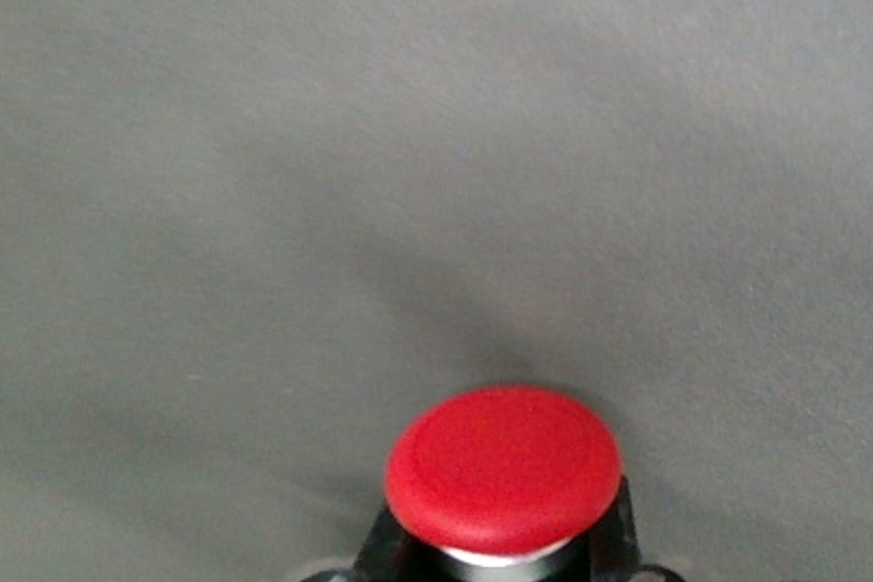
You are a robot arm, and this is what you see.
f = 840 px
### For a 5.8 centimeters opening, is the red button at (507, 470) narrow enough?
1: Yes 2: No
1

